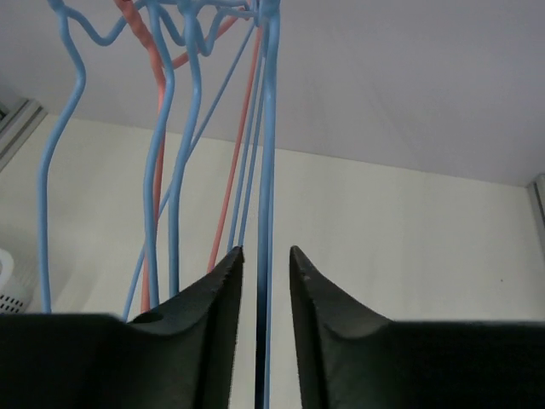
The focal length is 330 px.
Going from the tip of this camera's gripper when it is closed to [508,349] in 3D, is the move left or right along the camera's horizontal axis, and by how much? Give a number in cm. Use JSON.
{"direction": "right", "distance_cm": 2.7}

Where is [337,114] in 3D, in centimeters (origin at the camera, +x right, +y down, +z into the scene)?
(10.6, -15.1, 54.2)

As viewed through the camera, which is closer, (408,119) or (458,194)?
(408,119)

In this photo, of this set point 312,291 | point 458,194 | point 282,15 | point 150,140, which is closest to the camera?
point 312,291

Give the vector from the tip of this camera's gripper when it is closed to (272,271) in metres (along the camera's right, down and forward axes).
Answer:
(0.005, 0.080, 0.377)

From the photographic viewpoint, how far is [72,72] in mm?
609

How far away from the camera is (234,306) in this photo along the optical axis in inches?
3.31

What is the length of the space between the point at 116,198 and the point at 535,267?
0.709 m

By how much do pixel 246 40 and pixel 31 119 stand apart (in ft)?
1.812

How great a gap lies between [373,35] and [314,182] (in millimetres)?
262

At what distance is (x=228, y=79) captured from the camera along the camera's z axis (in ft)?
1.748

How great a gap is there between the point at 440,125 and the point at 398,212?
0.152 meters

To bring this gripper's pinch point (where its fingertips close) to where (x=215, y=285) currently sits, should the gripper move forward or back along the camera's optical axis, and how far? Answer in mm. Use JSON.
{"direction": "back", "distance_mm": 50}

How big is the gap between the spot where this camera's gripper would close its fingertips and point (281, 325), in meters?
0.364

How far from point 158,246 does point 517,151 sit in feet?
1.958

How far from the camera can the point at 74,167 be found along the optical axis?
0.669 meters

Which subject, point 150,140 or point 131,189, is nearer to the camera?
point 131,189

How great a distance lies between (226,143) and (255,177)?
4.17 inches

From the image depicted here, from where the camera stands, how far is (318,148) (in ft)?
2.048

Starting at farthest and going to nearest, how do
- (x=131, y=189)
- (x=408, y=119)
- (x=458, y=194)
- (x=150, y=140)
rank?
(x=150, y=140)
(x=131, y=189)
(x=458, y=194)
(x=408, y=119)

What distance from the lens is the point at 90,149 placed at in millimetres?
691

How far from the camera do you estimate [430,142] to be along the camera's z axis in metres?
0.543

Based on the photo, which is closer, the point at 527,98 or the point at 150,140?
the point at 527,98

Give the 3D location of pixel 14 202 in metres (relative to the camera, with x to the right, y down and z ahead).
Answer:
(-0.495, -0.010, 0.634)

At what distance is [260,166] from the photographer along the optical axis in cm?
63.7

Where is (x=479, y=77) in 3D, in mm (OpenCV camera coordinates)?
(270, -169, 430)

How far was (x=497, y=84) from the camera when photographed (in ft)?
1.417
